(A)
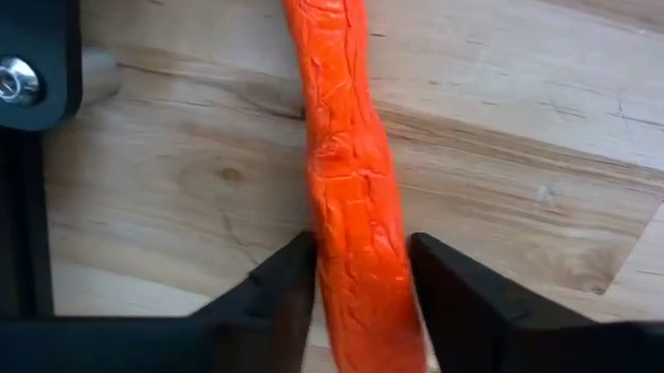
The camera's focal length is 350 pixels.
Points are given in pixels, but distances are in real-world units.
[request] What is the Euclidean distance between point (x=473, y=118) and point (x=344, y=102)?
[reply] Roughly 1.5 in.
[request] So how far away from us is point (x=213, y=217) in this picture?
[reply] Roughly 4.3 in.
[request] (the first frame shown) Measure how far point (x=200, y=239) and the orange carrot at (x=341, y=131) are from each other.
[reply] Roughly 2.4 in.
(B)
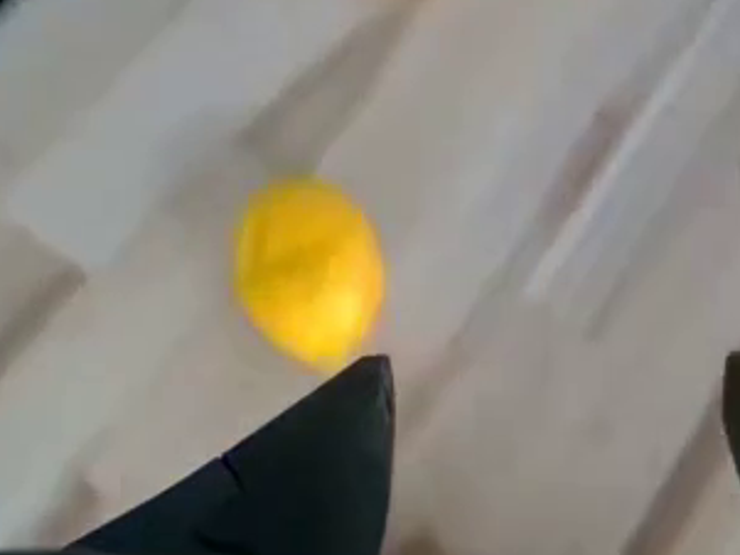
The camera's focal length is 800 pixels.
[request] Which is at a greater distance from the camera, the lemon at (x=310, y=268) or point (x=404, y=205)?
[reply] Point (x=404, y=205).
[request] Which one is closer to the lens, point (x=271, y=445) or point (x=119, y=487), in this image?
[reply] Point (x=271, y=445).
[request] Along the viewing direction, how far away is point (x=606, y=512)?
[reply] Roughly 11.5 in.
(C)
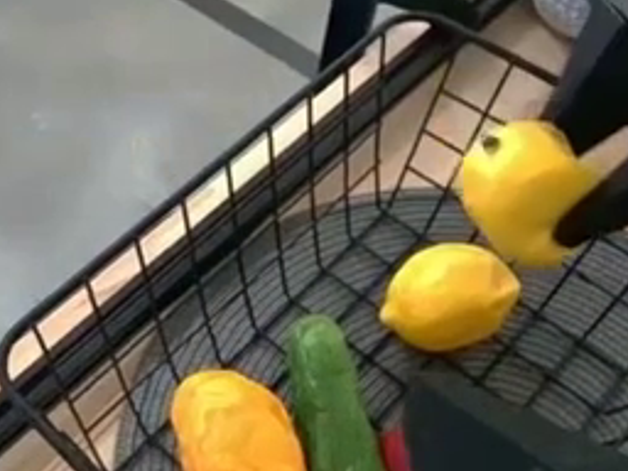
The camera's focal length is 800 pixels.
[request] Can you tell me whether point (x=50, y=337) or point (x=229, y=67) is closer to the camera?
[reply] Point (x=50, y=337).
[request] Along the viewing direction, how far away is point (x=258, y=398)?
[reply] Roughly 14.4 in.
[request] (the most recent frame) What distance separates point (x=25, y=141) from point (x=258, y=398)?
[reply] Roughly 53.6 in.
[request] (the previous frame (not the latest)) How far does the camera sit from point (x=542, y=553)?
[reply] Roughly 11.4 in.
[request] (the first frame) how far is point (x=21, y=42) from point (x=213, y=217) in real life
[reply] Roughly 2.4 in.
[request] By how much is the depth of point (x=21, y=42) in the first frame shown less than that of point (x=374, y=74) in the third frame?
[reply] 18.9 in.
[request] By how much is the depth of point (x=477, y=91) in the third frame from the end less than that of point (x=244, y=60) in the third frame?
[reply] 66.0 in.
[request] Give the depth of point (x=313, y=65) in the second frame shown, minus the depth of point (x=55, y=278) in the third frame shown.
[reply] -42.2 in.
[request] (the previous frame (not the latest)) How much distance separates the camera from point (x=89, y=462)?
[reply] Roughly 11.7 in.
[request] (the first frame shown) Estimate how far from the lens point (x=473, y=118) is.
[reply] Roughly 3.6 in.
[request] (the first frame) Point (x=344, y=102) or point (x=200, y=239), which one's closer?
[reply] Point (x=344, y=102).
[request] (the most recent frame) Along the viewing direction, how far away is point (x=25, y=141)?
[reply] Roughly 62.0 in.
